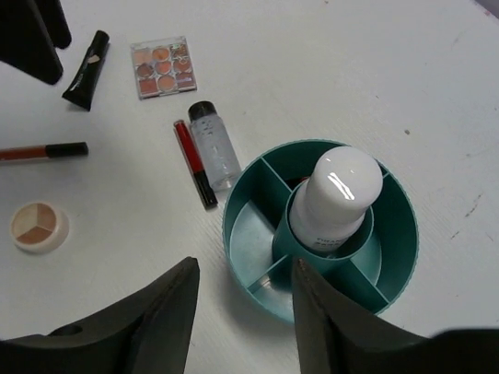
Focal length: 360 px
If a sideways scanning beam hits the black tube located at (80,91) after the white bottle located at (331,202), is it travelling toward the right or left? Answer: left
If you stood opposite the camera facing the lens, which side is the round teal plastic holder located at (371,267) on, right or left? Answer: left
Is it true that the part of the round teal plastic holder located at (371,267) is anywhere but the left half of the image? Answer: yes
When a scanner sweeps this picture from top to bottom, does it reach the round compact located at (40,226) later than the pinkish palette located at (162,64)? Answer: yes
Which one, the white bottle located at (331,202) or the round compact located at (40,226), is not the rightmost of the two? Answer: the round compact
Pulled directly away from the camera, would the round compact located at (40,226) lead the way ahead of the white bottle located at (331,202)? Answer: yes
